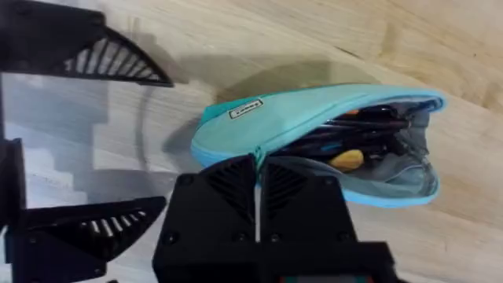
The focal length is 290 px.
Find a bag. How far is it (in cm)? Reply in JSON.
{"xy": [252, 125], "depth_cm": 22.3}
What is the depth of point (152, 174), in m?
0.307
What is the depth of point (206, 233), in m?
0.135
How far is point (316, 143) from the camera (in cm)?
27.9
